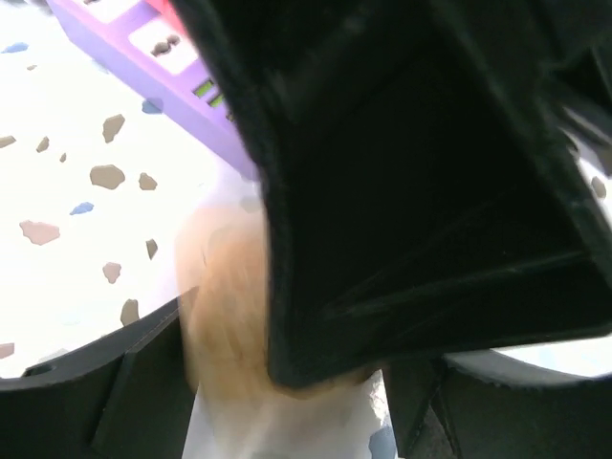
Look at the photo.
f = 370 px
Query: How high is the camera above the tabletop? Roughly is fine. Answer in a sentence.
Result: It's 178 millimeters up.
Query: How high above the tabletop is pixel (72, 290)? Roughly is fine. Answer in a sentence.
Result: Its height is 0 millimeters.
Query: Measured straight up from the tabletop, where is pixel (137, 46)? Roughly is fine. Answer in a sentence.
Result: Its height is 32 millimeters.
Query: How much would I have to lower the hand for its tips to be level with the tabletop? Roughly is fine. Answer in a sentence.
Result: The drop is 30 millimeters.
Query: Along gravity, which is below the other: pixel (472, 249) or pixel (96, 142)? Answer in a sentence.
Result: Pixel (96, 142) is lower.
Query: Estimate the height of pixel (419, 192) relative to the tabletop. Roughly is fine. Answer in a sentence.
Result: It's 132 millimeters up.
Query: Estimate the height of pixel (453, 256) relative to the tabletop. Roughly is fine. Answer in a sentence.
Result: It's 124 millimeters up.
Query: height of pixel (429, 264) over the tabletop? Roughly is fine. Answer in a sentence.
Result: It's 121 millimeters up.
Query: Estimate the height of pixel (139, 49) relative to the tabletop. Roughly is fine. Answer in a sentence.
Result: Its height is 32 millimeters.
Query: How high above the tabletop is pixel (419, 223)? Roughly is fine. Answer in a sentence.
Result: Its height is 126 millimeters.
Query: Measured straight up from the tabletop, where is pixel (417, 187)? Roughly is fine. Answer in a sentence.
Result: It's 133 millimeters up.
